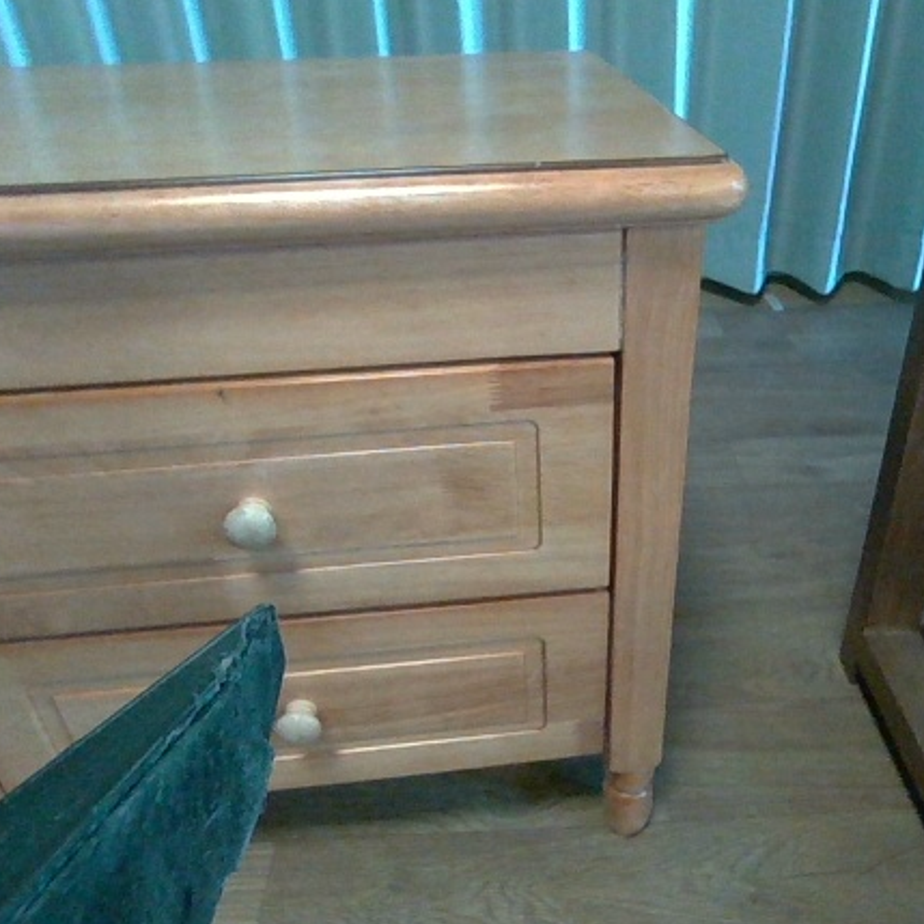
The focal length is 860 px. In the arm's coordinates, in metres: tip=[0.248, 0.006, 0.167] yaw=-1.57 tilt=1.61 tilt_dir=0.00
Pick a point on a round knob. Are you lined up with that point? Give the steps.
Round knob: at (253, 526)
Going straight down, the gripper lands: below the image
Gap right in the image ≈ -0.161 m
Gap up in the image ≈ 0.272 m
Image right, in the arm's axes = (cos(yaw), sin(yaw)) = (cos(-1.57), sin(-1.57)) = (0.001, -1.000)
Image up, in the arm's axes = (-sin(yaw), cos(yaw)) = (1.000, 0.001)
Move = gap right * image right + gap up * image up = -0.161 * (0.001, -1.000) + 0.272 * (1.000, 0.001) = (0.272, 0.161) m
Goal = tip + move = (0.248, 0.006) + (0.272, 0.161) = (0.520, 0.167) m
Distance to move = sqrt(0.272^2 + 0.161^2) = 0.316 m
Lined up (within 0.02 m)? 0.316 >= 0.02, so no
